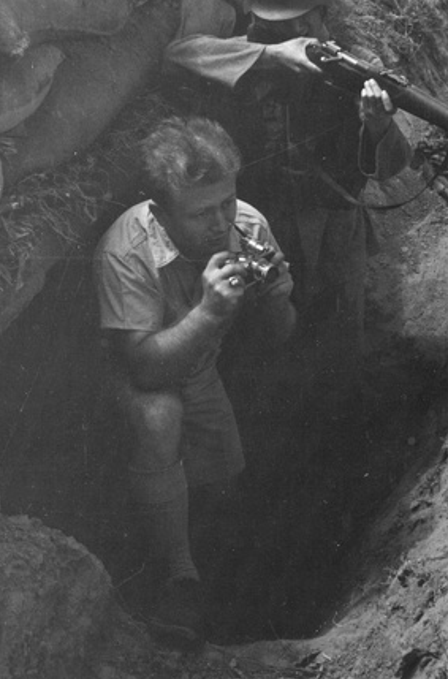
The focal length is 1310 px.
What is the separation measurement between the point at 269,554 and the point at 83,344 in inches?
47.2

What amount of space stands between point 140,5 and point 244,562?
2244mm

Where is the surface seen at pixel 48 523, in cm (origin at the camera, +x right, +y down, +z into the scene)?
(-65, 68, 487)

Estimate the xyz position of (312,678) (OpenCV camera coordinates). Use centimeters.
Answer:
(27, 102, 399)

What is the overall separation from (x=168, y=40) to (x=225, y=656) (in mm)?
2406

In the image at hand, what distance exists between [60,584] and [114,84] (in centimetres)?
188

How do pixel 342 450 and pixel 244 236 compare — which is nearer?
pixel 244 236

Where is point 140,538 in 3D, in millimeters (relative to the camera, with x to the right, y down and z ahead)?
(-303, 722, 4789)

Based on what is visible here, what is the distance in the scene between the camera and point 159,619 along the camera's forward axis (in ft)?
14.4

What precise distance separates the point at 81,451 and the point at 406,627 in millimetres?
1544

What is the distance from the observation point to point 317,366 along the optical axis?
5.56 metres

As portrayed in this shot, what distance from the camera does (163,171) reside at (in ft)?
14.0

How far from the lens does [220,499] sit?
511 cm

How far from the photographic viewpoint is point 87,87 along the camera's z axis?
15.6 feet

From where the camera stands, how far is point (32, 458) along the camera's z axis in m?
4.80

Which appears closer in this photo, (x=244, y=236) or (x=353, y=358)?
(x=244, y=236)

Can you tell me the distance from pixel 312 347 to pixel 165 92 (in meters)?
1.25

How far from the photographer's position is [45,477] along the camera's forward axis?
4871mm

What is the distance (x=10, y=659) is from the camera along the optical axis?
389 cm

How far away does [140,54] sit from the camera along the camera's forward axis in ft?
16.6
